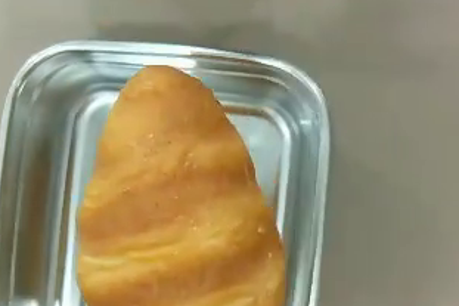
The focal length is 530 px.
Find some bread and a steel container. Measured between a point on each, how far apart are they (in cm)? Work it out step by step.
Bread: at (174, 250), depth ≈ 11.3 cm
Steel container: at (21, 250), depth ≈ 22.1 cm
Offset in the image plane ≈ 7.5 cm
Depth offset = 22.1 - 11.3 = 10.8 cm
Total distance = √(offset in the image plane² + depth offset²) = √(7.5² + 10.8²) = 13.1 cm
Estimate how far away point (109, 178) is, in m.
0.118
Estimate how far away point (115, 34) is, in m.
0.252
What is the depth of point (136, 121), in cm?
11.7
